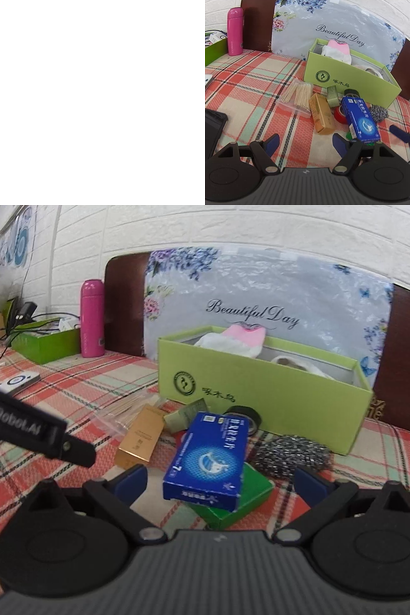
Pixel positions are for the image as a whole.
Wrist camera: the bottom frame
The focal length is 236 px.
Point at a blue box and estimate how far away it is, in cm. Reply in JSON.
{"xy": [209, 454], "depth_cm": 18.9}
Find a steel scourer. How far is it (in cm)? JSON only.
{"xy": [291, 454], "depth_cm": 21.2}
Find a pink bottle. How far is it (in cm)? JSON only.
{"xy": [93, 317], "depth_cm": 48.1}
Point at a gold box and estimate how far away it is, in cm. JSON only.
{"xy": [142, 440], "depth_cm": 21.8}
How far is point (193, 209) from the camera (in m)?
0.362
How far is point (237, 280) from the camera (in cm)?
37.9
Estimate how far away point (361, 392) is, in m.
0.218
